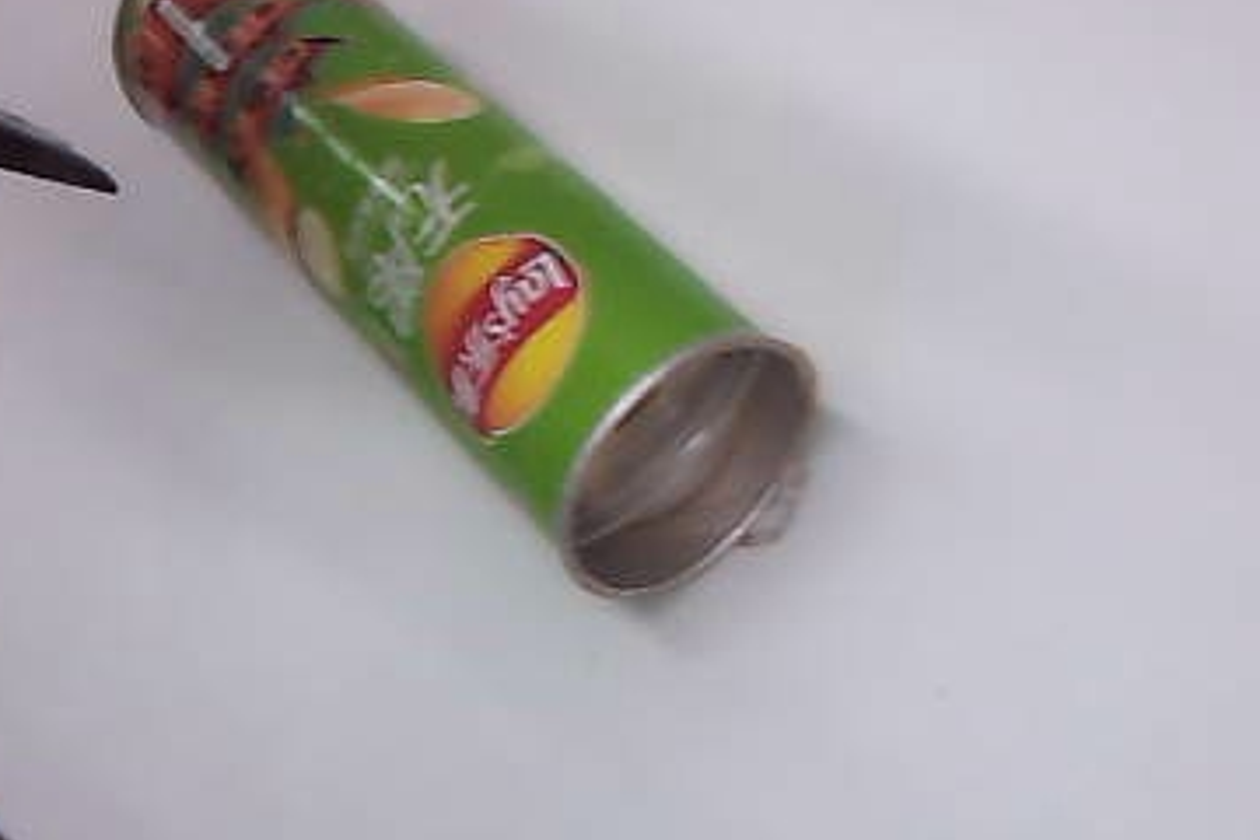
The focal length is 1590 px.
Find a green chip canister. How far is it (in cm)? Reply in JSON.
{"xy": [572, 351], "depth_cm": 32.1}
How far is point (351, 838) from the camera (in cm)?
37.6
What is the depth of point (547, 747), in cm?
36.8
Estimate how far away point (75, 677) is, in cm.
42.1
